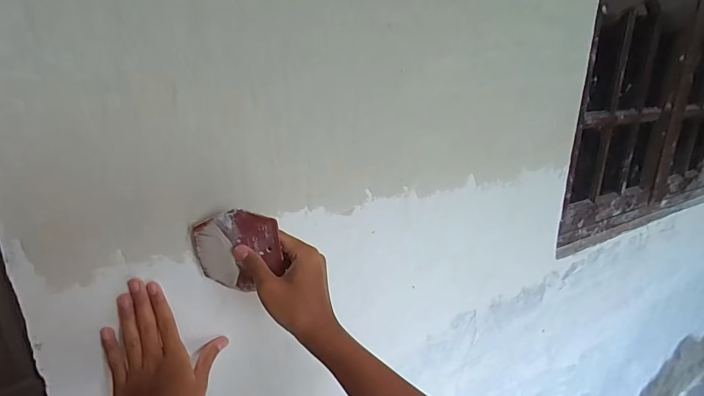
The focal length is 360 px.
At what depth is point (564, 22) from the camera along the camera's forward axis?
0.65 meters

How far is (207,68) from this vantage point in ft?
1.21

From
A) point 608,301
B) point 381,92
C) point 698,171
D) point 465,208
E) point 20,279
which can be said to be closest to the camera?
point 20,279

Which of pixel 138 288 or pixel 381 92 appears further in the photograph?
pixel 381 92

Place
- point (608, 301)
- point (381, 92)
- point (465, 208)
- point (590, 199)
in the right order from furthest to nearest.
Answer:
point (608, 301), point (590, 199), point (465, 208), point (381, 92)

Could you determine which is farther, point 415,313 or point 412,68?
point 415,313

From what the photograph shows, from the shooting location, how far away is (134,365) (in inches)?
15.25

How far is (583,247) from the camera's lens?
0.89 meters

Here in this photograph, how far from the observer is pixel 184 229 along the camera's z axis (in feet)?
1.33

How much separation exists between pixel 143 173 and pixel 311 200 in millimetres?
194

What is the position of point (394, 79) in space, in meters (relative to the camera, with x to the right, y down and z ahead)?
(0.057, -0.163, 0.498)

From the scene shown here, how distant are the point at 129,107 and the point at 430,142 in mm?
394

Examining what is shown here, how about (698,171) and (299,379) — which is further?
(698,171)

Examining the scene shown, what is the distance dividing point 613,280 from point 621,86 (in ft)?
1.74

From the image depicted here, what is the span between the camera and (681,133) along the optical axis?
3.531 ft

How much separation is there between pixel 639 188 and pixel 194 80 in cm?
117.2

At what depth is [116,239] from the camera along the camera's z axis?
1.223 ft

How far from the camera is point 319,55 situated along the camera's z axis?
43.3cm

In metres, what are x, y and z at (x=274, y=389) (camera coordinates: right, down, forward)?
(-0.114, 0.282, 0.537)

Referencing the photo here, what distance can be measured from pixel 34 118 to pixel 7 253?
0.13 meters

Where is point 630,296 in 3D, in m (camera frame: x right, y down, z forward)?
(0.852, 0.301, 1.113)

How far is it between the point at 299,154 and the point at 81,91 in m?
0.22

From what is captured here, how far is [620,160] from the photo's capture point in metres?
0.96
